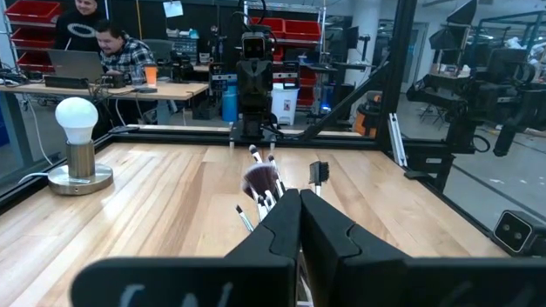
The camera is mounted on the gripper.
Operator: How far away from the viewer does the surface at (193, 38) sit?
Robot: 12.1 feet
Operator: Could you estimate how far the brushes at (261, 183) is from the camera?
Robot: 1.0 feet
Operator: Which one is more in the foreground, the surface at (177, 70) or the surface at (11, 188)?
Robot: the surface at (11, 188)
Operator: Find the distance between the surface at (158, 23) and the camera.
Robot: 12.6 feet
